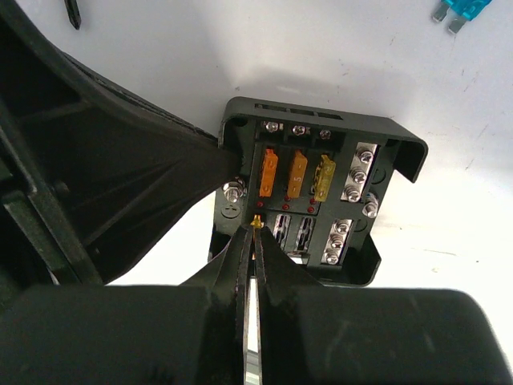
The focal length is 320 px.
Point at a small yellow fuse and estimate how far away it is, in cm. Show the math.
Position in the image: (325, 172)
Endpoints: (316, 200), (328, 158)
Apparent size = sqrt((328 - 316)**2 + (200 - 158)**2) = 44 px
Real size ~ 2.1 cm
Depth = focal length * real size / apparent size = 320 * 2.1 / 44 = 15.3 cm
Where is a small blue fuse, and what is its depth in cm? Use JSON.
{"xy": [463, 16], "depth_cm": 13.8}
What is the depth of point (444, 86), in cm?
15.5
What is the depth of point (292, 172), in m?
0.144
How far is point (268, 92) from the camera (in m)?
0.154
